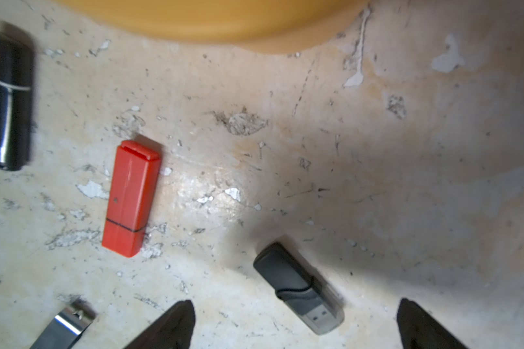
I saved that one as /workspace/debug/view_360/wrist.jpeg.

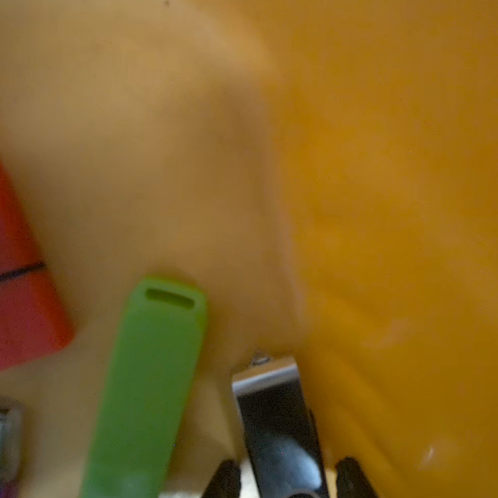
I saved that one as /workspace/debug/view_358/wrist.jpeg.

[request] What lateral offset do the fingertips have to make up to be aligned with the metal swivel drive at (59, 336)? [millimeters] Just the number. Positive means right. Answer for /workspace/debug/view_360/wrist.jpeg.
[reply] -138
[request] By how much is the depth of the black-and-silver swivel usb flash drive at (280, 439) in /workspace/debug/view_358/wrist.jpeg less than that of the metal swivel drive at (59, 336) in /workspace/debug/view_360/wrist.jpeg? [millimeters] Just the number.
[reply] 44
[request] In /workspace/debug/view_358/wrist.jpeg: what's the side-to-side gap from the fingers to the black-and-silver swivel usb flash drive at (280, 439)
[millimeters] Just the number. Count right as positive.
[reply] -5
